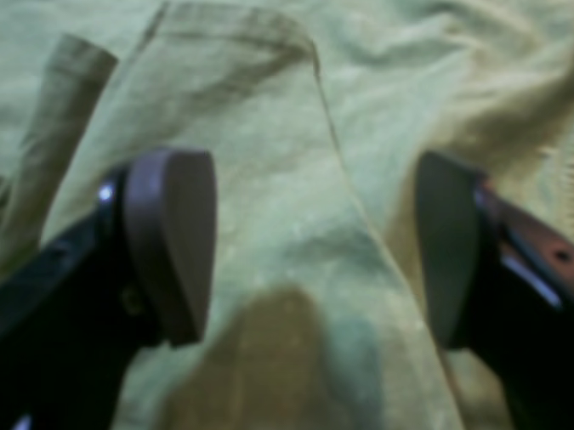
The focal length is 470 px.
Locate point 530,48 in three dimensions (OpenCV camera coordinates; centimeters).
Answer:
(10.2, -7.0, 18.9)

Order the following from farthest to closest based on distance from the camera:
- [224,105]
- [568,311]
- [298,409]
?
[224,105], [298,409], [568,311]

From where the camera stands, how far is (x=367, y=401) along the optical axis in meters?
0.14

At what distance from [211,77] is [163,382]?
0.360ft

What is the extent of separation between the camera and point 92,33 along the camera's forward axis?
0.21 m

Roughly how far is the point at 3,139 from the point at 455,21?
7.51 inches

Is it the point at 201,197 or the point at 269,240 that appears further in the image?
the point at 269,240

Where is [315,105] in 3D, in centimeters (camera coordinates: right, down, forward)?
(1.2, -4.3, 18.5)

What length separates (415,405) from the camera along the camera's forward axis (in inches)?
5.44

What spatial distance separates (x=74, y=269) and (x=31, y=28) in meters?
0.18

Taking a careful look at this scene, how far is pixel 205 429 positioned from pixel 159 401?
0.02 meters

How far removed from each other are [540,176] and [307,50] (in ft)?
0.34

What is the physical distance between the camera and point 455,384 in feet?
0.46

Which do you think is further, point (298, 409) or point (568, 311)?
point (298, 409)

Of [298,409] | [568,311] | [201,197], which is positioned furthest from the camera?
[298,409]

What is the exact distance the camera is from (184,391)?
0.473ft

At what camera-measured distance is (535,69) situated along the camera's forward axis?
0.598 feet

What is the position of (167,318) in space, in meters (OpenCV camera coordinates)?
(-0.023, 0.020, 0.092)

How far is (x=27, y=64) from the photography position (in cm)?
20.3

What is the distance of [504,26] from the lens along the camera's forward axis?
0.19m

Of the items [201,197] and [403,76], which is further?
[403,76]

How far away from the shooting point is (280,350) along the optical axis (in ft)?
0.48

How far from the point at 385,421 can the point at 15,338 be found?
0.11m
